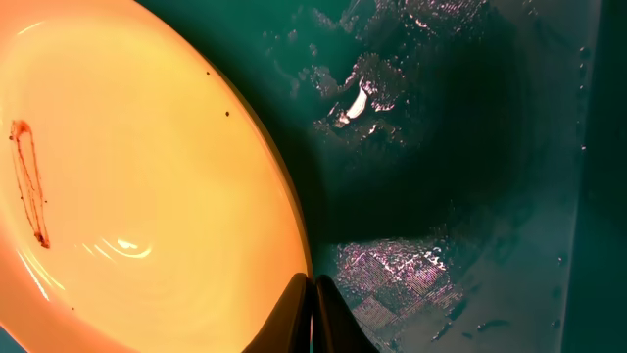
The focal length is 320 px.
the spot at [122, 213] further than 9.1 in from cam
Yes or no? no
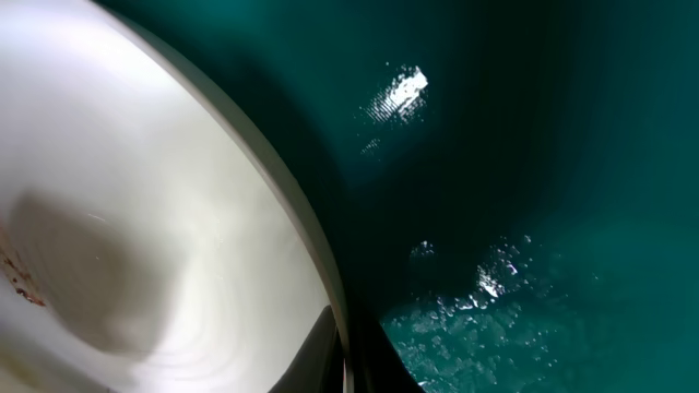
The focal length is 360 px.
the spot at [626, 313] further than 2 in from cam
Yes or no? yes
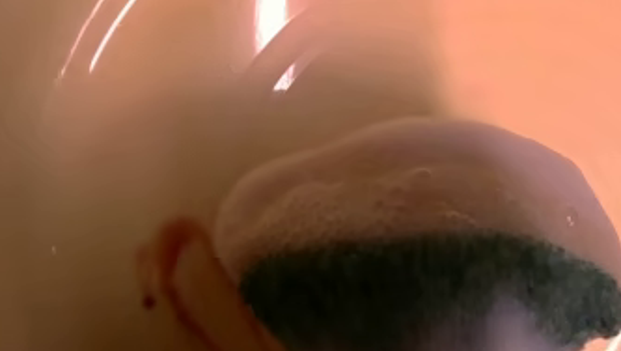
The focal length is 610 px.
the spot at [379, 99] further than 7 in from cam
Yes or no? no
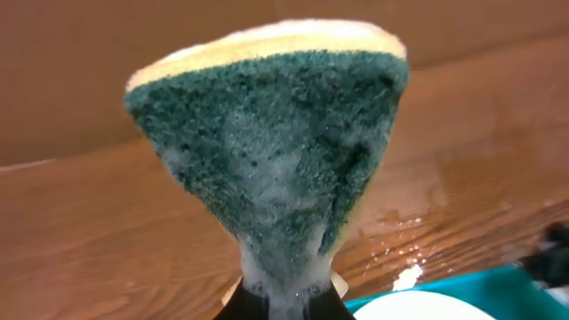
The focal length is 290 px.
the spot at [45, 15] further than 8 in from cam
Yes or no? yes
